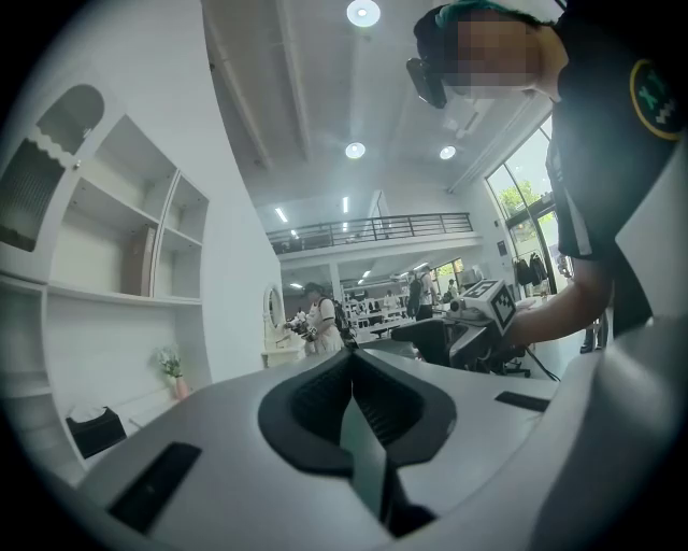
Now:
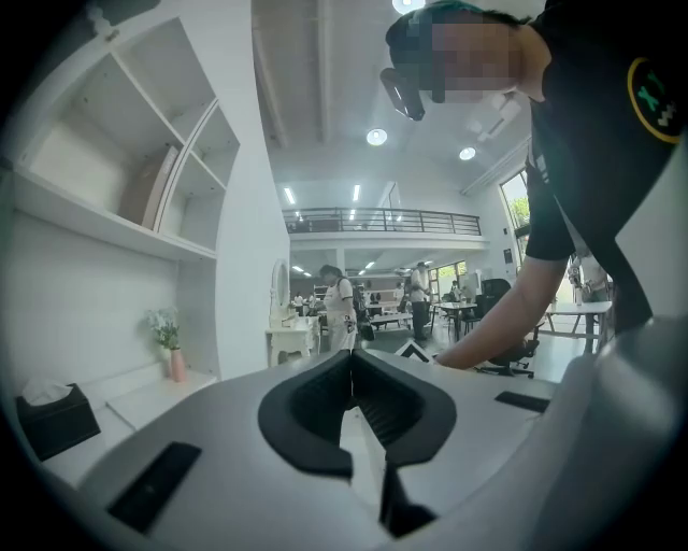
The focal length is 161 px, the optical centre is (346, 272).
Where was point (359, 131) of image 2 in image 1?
[339, 146]
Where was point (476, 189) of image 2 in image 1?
[463, 186]
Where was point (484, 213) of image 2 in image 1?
[473, 209]
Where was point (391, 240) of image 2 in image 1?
[383, 248]
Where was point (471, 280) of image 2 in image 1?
[469, 276]
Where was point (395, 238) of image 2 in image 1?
[386, 246]
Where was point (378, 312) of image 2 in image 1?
[379, 320]
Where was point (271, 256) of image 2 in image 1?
[261, 283]
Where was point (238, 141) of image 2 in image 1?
[206, 198]
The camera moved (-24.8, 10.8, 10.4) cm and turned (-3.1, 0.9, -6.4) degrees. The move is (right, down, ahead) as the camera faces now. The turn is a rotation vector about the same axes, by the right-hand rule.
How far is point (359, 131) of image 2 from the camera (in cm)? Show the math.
In image 1: (339, 146)
Lens distortion: too large to triangulate
Depth by eye: about 434.4 cm
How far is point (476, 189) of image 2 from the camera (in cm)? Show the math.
In image 1: (463, 186)
Lens distortion: too large to triangulate
Depth by eye: about 524.7 cm
